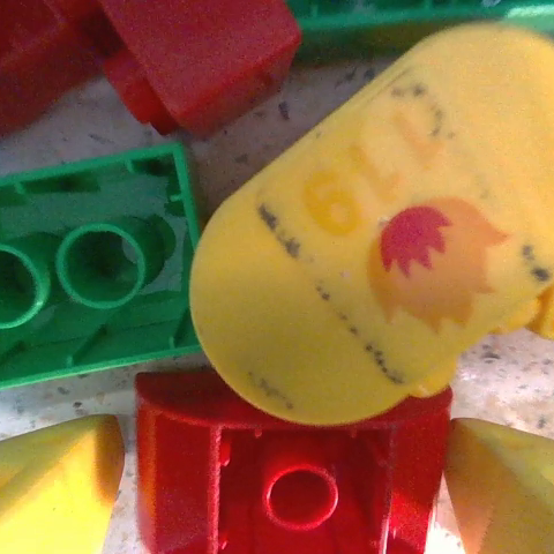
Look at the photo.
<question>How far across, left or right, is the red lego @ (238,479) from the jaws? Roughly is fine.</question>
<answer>I'd say 8 millimetres to the left.</answer>
